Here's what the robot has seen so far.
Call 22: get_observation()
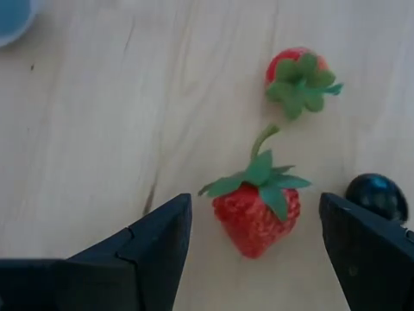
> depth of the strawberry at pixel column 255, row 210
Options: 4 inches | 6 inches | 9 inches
4 inches
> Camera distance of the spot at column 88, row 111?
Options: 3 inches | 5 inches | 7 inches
5 inches
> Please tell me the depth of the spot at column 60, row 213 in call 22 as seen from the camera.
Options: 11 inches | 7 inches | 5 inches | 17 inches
5 inches
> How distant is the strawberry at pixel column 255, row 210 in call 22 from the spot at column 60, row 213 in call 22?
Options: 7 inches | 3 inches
3 inches
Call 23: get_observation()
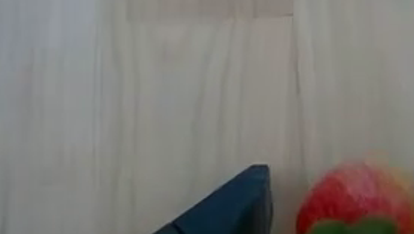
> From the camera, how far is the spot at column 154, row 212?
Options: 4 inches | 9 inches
4 inches
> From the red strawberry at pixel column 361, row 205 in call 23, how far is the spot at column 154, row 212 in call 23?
2 inches
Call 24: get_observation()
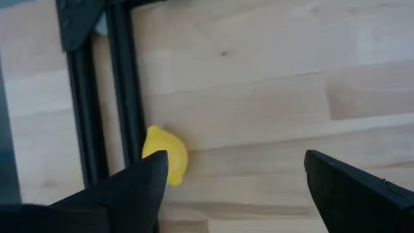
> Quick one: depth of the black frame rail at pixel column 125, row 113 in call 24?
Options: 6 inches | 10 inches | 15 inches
10 inches
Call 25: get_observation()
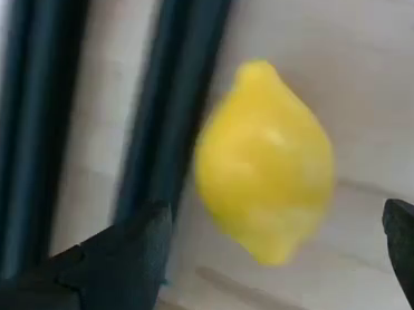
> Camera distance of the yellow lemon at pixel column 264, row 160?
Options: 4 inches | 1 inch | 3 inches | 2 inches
4 inches
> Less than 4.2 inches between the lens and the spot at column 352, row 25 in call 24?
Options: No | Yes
No
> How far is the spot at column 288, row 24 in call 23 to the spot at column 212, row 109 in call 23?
1 inch
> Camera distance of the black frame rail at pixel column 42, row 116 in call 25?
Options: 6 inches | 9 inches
6 inches
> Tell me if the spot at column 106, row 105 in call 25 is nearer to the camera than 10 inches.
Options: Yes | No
Yes
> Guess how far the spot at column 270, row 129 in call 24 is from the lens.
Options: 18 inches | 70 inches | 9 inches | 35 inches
9 inches
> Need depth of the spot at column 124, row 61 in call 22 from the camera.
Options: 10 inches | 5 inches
5 inches
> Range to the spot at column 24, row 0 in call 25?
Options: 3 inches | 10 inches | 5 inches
5 inches
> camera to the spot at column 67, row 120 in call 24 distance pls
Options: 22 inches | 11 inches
11 inches
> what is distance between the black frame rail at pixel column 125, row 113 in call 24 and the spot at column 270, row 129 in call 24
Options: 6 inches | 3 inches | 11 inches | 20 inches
6 inches
